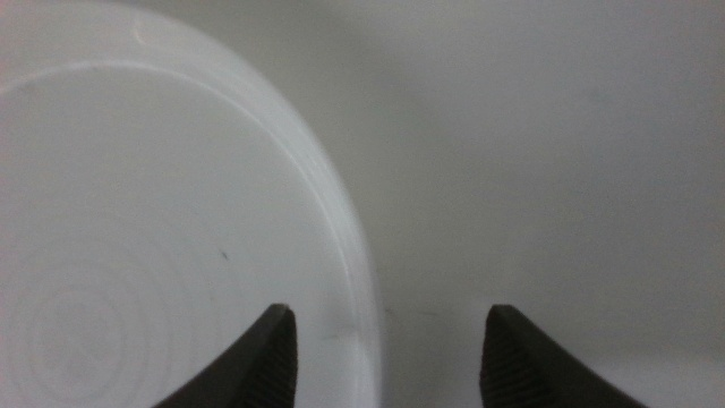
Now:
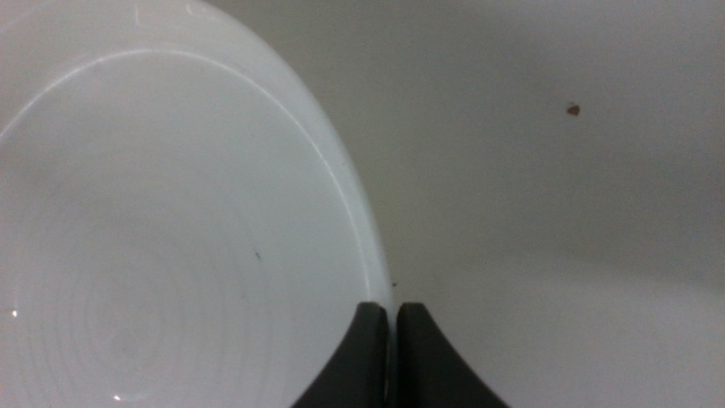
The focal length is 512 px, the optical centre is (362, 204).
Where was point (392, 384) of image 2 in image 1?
on the gripper
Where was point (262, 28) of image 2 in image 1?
out of view
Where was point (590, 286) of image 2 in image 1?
out of view
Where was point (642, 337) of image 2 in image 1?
out of view
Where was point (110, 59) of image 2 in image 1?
out of view
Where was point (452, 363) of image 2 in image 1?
on the gripper
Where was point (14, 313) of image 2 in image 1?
out of view
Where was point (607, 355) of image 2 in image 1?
out of view
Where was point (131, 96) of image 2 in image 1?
out of view
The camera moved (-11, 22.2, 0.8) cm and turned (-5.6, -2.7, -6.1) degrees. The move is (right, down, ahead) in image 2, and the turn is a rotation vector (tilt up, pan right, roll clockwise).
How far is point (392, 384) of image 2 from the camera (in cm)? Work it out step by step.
Match in image 1: it moves with the camera, so can't triangulate
Estimated depth ≈ 10.8 cm
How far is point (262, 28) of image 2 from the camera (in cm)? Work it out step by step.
Match in image 1: out of view, so can't triangulate
Estimated depth ≈ 17.0 cm
